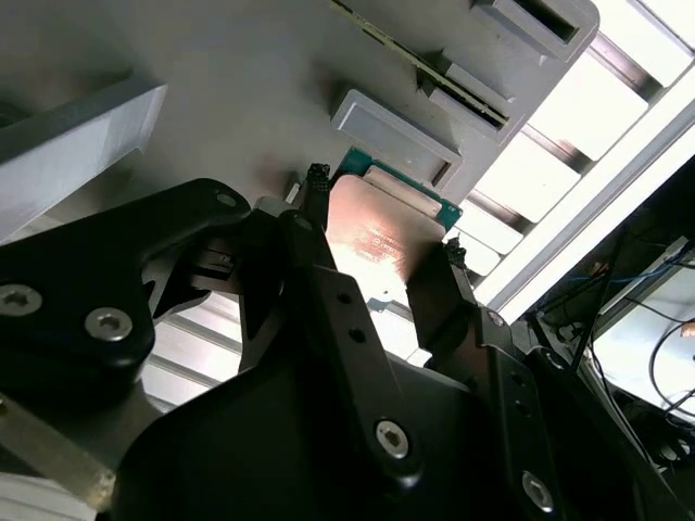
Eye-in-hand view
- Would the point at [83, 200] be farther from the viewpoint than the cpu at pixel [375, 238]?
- Yes.
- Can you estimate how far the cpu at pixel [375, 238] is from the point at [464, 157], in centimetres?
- Approx. 7.6 cm.
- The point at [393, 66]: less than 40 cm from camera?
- Yes.
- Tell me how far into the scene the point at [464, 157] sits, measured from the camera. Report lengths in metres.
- Approx. 0.197 m.
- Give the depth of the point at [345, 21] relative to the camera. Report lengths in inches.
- Approx. 6.6 in.
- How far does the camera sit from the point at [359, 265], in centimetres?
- Approx. 14.9 cm.
